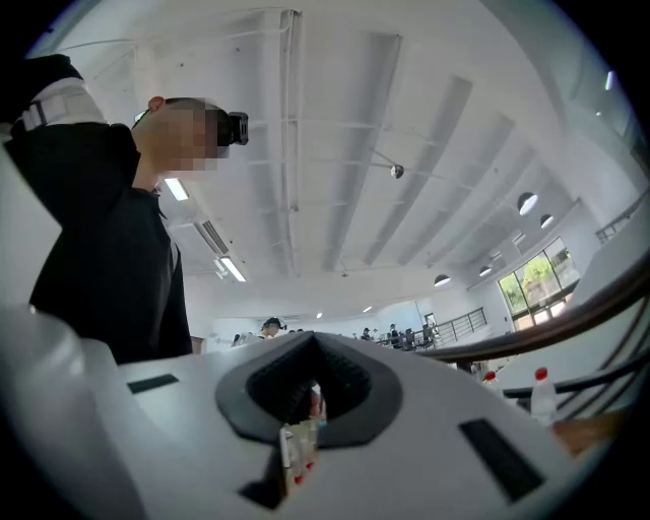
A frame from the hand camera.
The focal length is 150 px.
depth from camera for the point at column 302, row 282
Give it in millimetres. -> 4759 millimetres
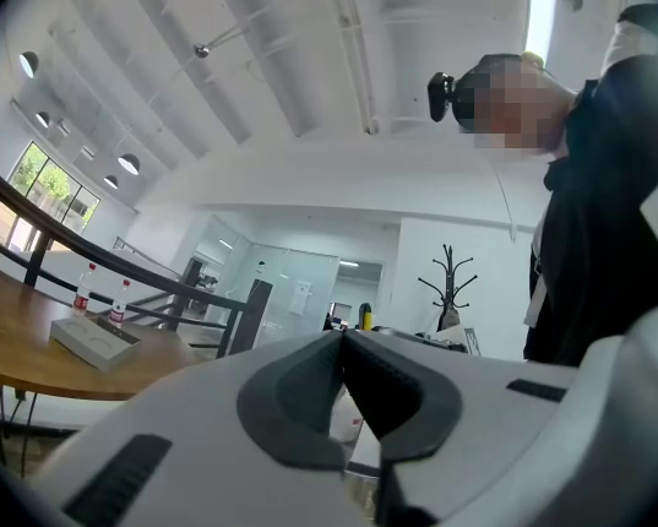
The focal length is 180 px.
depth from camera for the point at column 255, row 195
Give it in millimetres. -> 2339 millimetres
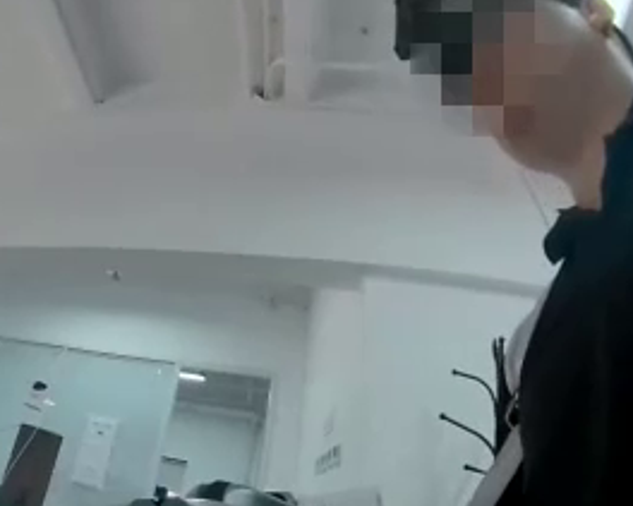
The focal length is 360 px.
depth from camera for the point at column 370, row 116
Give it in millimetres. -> 2384 millimetres
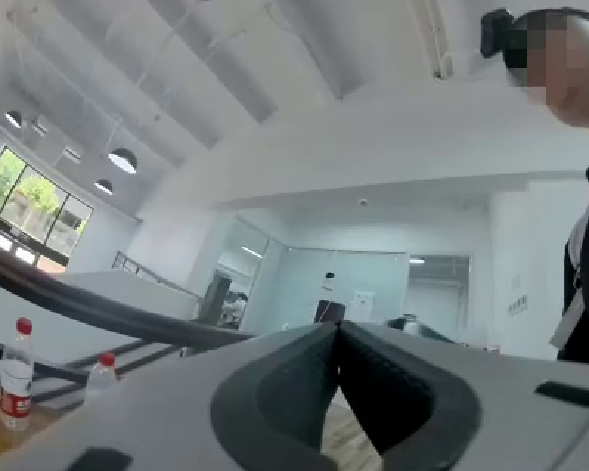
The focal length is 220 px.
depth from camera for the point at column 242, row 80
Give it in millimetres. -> 2801 millimetres
